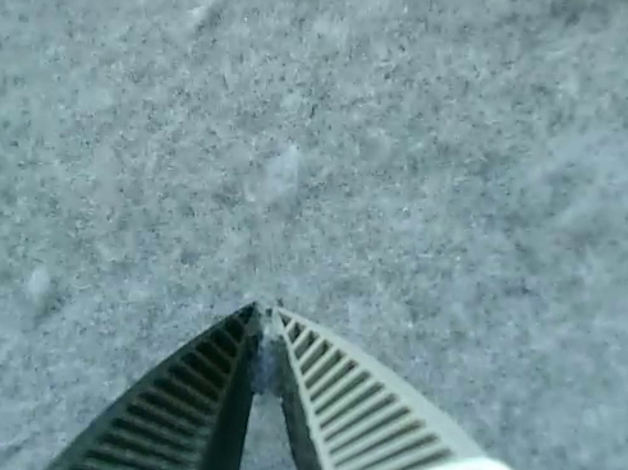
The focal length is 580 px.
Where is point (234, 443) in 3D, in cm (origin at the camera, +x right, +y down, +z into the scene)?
(-1.5, 4.0, 11.0)

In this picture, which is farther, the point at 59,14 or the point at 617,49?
the point at 59,14

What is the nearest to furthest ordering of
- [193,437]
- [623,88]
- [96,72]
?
[193,437]
[623,88]
[96,72]

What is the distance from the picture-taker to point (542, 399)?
0.12 meters

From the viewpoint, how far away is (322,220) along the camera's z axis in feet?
0.45

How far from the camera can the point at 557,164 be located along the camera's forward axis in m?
0.13

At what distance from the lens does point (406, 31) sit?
13.5 cm

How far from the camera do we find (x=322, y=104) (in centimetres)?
13.8

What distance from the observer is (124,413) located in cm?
9.5

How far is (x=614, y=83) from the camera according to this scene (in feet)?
0.41

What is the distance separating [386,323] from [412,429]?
43 millimetres

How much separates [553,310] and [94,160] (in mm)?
116

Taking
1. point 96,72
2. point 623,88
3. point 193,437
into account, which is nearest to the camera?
point 193,437

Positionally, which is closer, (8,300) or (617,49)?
(617,49)

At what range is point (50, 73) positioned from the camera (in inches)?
5.97

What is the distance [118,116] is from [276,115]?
0.04 m

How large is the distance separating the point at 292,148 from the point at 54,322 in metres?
0.08

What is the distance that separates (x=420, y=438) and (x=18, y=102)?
133 millimetres

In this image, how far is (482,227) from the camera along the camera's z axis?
0.424 feet

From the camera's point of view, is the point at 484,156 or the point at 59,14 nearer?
the point at 484,156

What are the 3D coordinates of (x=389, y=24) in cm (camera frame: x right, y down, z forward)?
(1.8, -4.9, 13.5)

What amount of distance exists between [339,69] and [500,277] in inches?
2.38

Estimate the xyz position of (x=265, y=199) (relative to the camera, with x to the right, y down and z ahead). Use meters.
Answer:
(-0.012, -0.009, 0.139)
